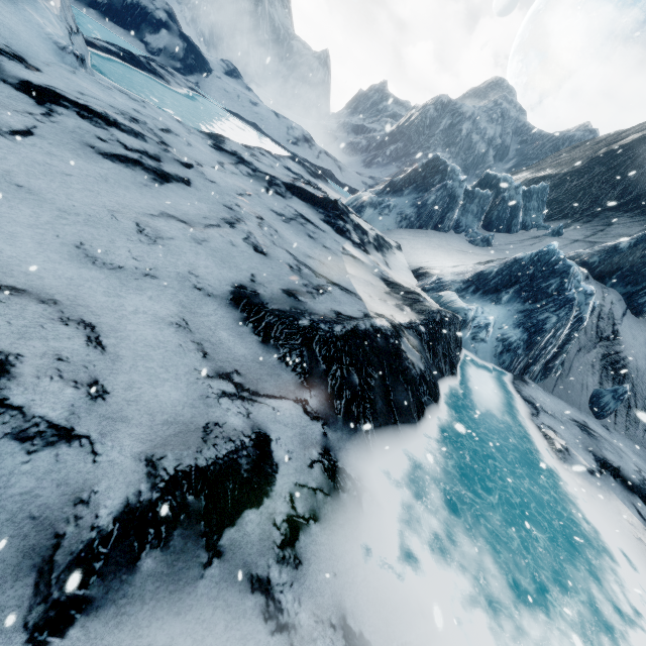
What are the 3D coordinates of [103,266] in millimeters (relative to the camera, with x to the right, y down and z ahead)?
(-3773, -963, 5551)

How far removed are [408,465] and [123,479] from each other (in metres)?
5.15

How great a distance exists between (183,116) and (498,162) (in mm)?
66950

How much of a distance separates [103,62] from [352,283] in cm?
2358

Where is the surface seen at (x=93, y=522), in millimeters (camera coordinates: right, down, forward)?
(-2069, 1796, 2910)

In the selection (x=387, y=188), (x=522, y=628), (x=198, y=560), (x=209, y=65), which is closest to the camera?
(x=198, y=560)

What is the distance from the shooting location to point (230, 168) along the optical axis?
48.6 ft

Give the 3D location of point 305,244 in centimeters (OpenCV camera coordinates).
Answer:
(-71, -314, 1298)

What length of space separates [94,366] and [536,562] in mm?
8797

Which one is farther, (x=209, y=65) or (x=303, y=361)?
(x=209, y=65)

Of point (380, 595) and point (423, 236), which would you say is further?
point (423, 236)

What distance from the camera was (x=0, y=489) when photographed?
2.73 metres

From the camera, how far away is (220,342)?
5.87m

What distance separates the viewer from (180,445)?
3.77 metres

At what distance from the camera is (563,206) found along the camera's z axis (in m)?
32.6

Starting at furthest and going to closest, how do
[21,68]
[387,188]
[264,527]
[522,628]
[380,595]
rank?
1. [387,188]
2. [21,68]
3. [522,628]
4. [380,595]
5. [264,527]

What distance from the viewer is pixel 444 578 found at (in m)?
5.02

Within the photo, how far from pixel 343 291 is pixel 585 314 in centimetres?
1552

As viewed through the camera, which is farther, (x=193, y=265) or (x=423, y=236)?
(x=423, y=236)

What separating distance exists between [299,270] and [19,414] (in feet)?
23.6

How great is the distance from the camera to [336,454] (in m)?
5.39

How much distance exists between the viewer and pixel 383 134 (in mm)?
69875

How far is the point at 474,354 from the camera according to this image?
48.4 feet
